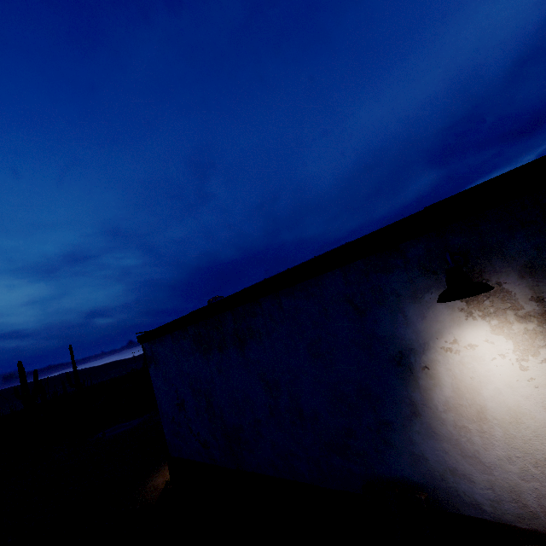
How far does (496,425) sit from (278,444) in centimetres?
337

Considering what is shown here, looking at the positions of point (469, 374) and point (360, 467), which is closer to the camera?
point (469, 374)

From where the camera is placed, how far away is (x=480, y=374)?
2.91 meters

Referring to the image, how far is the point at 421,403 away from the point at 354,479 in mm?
1684

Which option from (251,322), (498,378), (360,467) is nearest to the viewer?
(498,378)

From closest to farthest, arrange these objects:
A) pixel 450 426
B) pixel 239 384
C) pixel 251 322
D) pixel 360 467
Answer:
pixel 450 426 → pixel 360 467 → pixel 251 322 → pixel 239 384

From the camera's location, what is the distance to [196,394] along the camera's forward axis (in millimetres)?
6434

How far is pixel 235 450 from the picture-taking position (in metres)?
5.69

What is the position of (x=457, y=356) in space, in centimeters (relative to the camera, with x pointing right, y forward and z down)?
(205, 303, 92)

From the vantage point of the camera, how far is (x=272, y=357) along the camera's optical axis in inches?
189

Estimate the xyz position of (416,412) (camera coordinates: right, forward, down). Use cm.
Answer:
(177, 336, 171)

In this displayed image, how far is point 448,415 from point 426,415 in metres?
0.23

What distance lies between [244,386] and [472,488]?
361cm

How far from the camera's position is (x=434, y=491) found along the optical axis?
331cm

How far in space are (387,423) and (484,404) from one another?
1.16 metres

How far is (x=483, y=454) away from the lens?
117 inches

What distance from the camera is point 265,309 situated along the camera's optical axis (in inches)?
188

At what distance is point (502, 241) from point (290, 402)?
147 inches

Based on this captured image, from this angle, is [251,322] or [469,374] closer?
[469,374]

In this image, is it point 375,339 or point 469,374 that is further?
point 375,339

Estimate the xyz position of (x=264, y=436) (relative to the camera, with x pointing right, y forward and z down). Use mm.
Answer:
(-168, 5113, 3060)

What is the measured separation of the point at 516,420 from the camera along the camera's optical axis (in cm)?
276

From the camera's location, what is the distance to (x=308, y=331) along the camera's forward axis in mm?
4258
